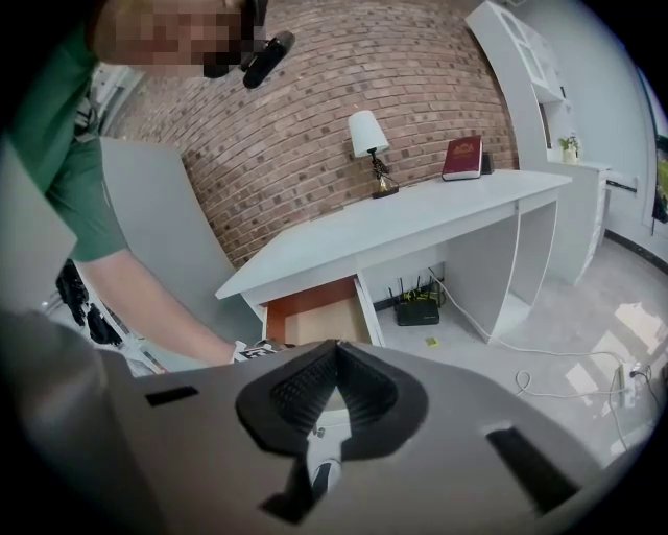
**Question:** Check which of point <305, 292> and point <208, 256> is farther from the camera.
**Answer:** point <208, 256>

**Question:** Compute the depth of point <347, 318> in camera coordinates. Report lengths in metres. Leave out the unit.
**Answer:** 0.455

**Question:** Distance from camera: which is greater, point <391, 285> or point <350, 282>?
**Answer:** point <391, 285>

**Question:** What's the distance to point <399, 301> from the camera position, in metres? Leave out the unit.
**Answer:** 1.012

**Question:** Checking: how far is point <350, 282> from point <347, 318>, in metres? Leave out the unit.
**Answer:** 0.109

